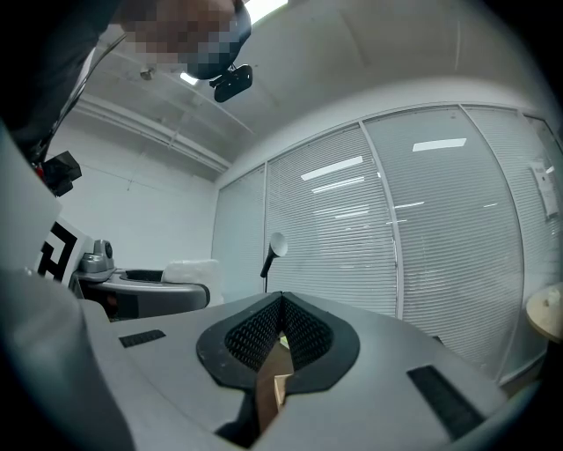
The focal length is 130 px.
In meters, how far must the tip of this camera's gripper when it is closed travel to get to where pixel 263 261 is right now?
1.153

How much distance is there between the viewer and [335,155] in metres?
1.011

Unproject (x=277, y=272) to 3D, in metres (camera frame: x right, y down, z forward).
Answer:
(-0.042, 0.393, 1.098)

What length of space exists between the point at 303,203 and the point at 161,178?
6.920 ft

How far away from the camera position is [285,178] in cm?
127.4

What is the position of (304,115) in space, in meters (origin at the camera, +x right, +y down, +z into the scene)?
(0.266, -1.315, 1.311)

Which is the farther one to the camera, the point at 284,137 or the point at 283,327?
the point at 284,137

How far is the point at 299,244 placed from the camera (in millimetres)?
1040

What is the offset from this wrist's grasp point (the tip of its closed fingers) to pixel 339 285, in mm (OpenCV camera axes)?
(388, 341, 696)

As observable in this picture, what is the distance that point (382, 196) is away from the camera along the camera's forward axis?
0.756 m

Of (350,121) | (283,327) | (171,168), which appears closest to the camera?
(283,327)

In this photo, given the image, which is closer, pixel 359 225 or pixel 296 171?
pixel 359 225

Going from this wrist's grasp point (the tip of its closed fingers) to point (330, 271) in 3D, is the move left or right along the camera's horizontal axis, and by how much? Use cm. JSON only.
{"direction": "right", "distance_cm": 33.5}

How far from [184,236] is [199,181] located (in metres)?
0.991

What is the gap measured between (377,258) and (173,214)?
2351 mm

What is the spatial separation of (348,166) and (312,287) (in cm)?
95.5

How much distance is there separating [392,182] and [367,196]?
20.4cm

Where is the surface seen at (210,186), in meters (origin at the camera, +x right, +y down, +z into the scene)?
(-1.267, -0.707, 2.140)

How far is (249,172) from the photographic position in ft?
5.397

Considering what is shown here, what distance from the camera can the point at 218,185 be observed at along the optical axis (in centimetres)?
209.6

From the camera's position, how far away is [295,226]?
109.8 cm

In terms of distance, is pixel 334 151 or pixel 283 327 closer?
pixel 283 327

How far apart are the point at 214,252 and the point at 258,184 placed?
1.126 metres

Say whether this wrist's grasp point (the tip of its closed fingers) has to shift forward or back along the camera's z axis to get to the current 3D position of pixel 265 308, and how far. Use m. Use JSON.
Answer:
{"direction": "back", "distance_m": 0.018}

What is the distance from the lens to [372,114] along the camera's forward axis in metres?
0.834

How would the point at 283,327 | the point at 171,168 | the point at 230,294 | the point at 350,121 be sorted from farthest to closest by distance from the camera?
the point at 171,168 → the point at 230,294 → the point at 350,121 → the point at 283,327

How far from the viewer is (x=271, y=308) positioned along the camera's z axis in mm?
94
